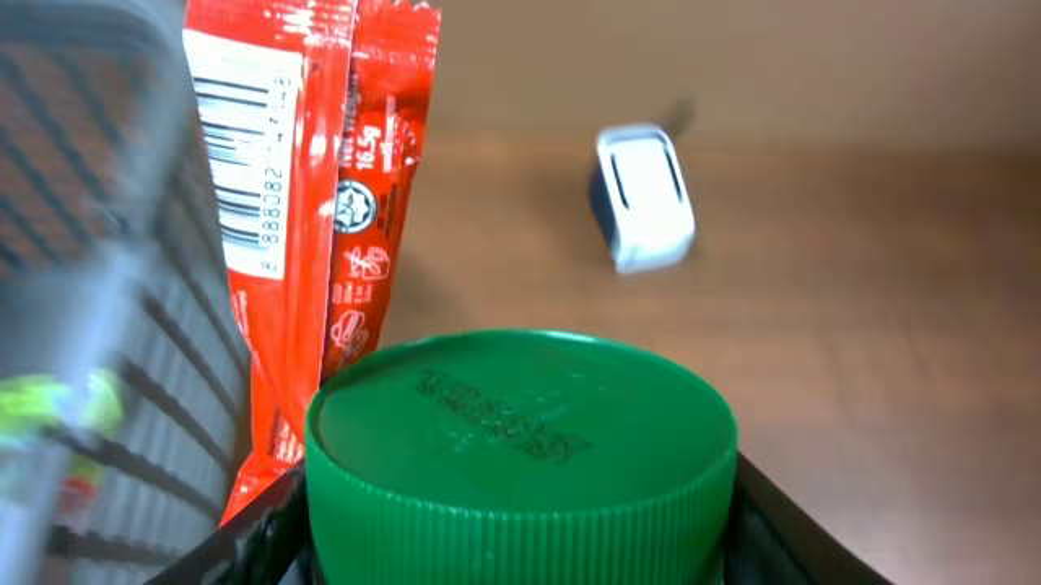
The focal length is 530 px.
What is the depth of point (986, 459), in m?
0.526
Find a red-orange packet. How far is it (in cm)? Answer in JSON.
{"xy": [265, 46], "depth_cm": 8.4}
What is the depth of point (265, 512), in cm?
7.0
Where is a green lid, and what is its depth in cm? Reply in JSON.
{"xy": [522, 452], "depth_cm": 7.2}
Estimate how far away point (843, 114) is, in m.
0.704
